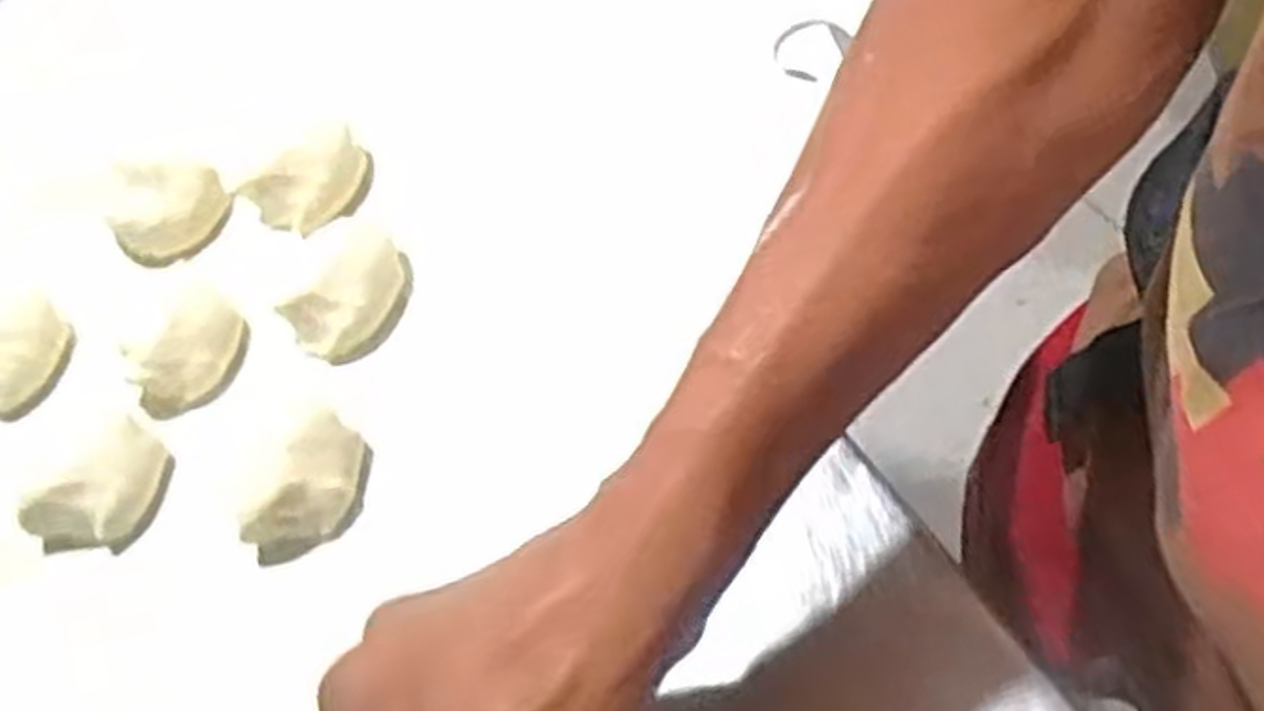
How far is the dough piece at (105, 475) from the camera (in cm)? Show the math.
Opposite edges: (25, 488), (168, 487)
Actual size ≈ 5.1 cm
Size in pixels = sqrt((168 - 25)^2 + (488 - 487)^2) = 143 px
Focal length ≈ 1260 px
Distance from the camera = focal length * actual size / size in pixels = 1260 * 5.1 / 143 = 44.9 cm
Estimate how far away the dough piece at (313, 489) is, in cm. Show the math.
Opposite edges: (239, 535), (369, 448)
Actual size ≈ 5.5 cm
Size in pixels = sqrt((369 - 239)^2 + (535 - 448)^2) = 156 px
Distance from the camera = focal length * actual size / size in pixels = 1260 * 5.5 / 156 = 44.4 cm
